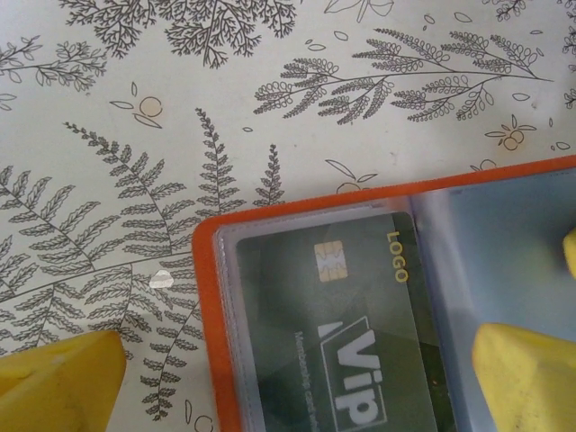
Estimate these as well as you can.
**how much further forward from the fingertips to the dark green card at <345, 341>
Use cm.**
~0.8 centimetres.

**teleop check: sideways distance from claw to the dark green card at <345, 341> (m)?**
Right 0.014 metres.

